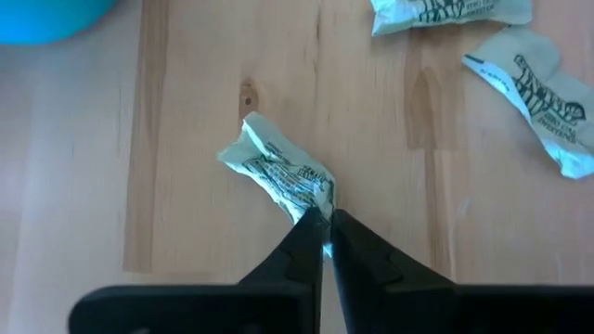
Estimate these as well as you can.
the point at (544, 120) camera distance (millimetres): 105
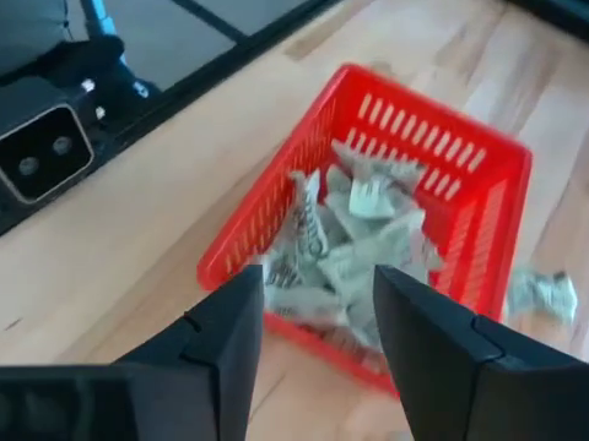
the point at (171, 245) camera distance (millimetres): 211
